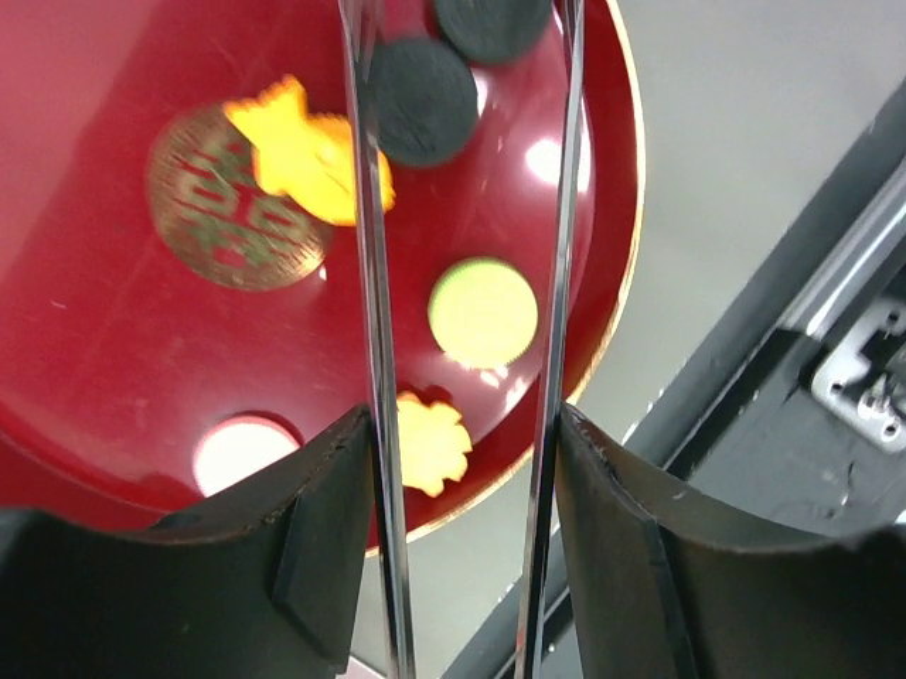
right or left: where does the black cookie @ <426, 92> have to go to get to the red plate @ <174, 303>?
left
Image-space vertical direction needed to move the red plate @ <174, 303> onto the black cookie: up or down?
up
